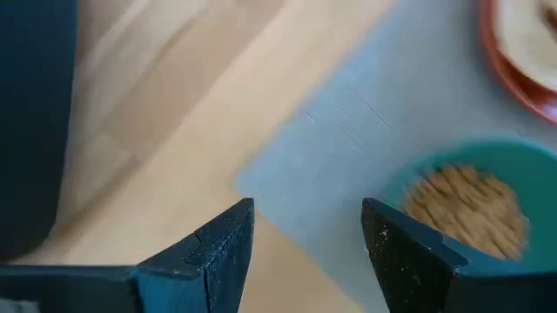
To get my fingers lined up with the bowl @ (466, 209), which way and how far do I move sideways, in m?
Right by 0.126 metres
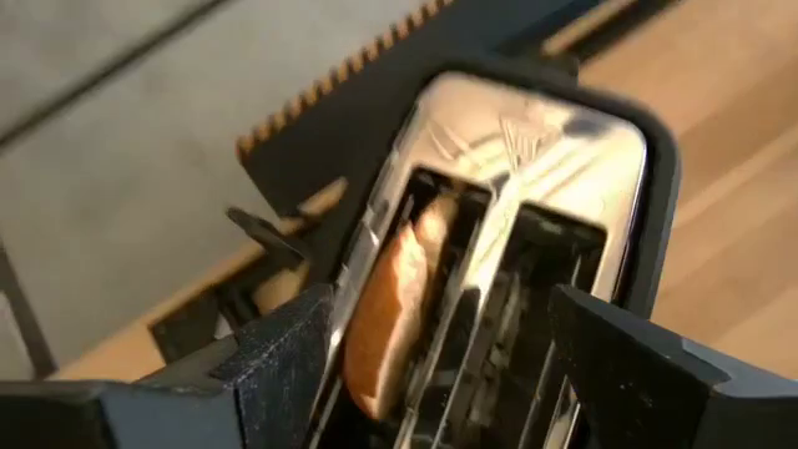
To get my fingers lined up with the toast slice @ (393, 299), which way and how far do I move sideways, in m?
Left by 0.014 metres
